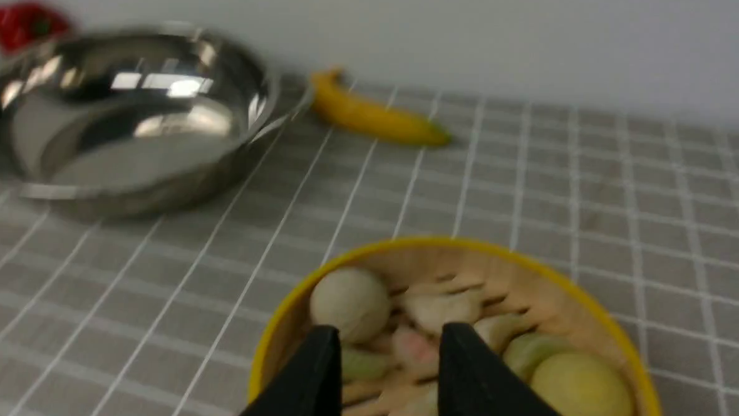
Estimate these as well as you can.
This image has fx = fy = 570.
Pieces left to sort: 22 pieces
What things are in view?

There is a shiny metal vessel, a yellow banana-like object, part of something red, a round yellow-rimmed container of pale food-like pieces, a surface with a grid pattern, and two dark gripper fingers.

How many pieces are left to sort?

There are 22 pieces left to sort.

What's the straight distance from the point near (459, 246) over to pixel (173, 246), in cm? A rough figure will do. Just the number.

23

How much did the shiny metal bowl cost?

Can't tell from the photo.

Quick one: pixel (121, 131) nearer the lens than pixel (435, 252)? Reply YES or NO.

NO.

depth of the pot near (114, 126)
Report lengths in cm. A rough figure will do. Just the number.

55

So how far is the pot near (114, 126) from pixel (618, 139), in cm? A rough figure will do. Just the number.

49

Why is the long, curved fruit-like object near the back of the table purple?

It isn't purple; it is mostly yellow.

